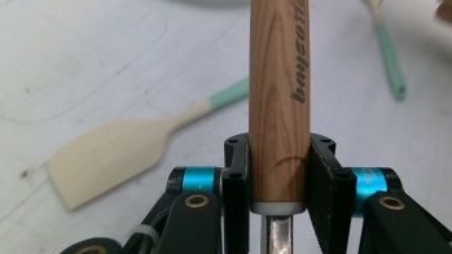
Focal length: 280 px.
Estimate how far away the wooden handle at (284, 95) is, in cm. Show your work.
True span ~ 1.7 cm
Edge pixels: (250, 95), (308, 96)
Apparent span = sqrt((308 - 250)**2 + (96 - 95)**2) = 58 px
Depth = focal length * true span / apparent span = 280 * 1.7 / 58 = 8.2 cm
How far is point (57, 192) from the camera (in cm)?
15.3
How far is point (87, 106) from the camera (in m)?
0.18
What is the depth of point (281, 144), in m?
0.08
